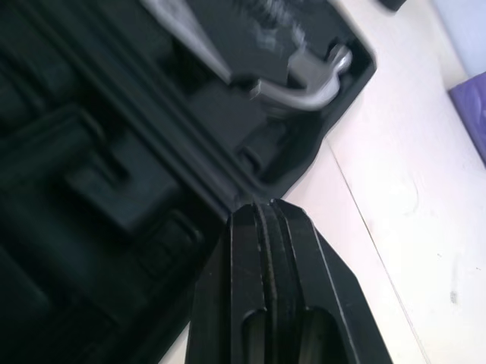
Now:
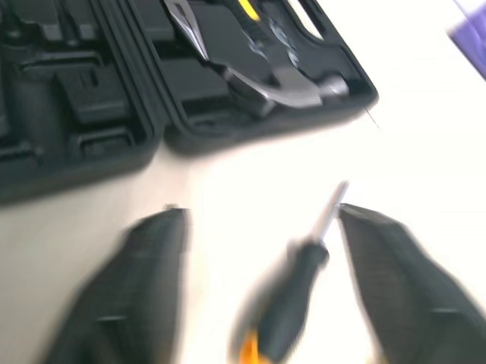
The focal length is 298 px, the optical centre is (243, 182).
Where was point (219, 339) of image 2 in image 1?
out of view
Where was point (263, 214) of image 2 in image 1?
out of view
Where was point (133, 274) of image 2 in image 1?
on the gripper
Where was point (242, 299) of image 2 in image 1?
out of view
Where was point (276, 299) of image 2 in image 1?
out of view
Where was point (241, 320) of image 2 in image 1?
out of view
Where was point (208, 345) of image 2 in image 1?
out of view
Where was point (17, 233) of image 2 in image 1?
out of view
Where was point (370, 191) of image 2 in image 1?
out of view
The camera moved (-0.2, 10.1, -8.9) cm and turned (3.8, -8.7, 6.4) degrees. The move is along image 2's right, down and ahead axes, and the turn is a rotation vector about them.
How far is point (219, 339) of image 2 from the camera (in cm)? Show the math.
Same point in image 1: out of view, so can't triangulate
Estimated depth ≈ 13.8 cm
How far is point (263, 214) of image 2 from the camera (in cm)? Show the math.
Same point in image 1: out of view, so can't triangulate
Estimated depth ≈ 17.7 cm
